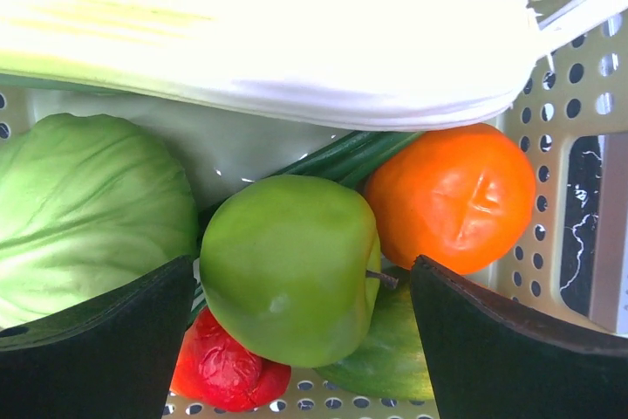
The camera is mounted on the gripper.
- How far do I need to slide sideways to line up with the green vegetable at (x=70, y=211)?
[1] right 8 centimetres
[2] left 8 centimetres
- 2
